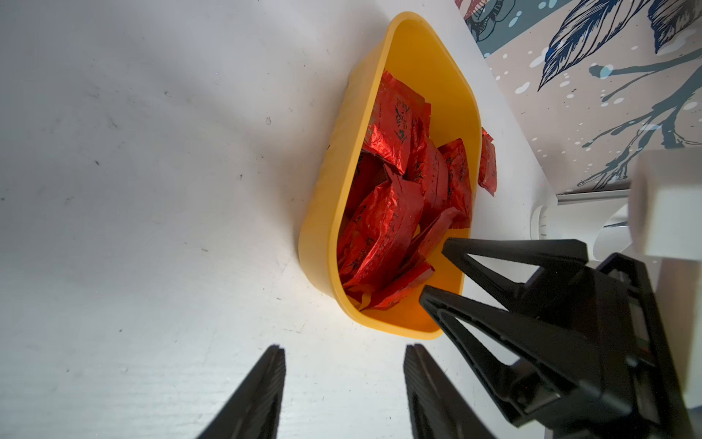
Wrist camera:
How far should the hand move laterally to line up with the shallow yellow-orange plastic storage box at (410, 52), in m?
Right by 0.059 m.
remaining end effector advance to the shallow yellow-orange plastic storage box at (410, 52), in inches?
8.0 in.
